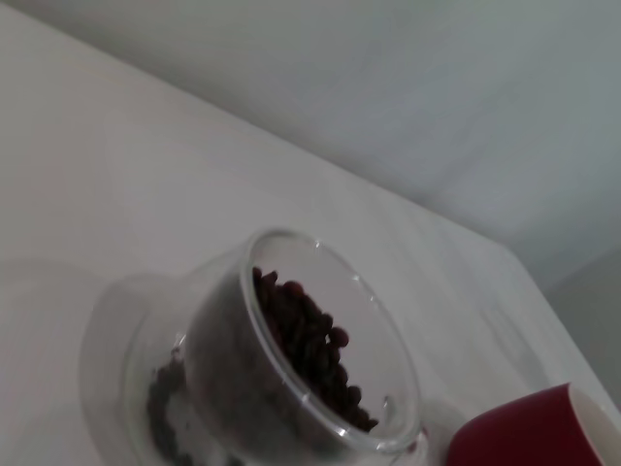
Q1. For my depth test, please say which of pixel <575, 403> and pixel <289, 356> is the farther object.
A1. pixel <575, 403>

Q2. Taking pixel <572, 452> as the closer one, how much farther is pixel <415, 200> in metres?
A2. 0.358 metres

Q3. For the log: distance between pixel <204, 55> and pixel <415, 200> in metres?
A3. 0.336 metres

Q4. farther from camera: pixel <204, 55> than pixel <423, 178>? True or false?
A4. false

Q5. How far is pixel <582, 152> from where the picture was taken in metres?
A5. 0.711 metres

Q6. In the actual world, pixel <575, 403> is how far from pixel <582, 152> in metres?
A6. 0.455 metres

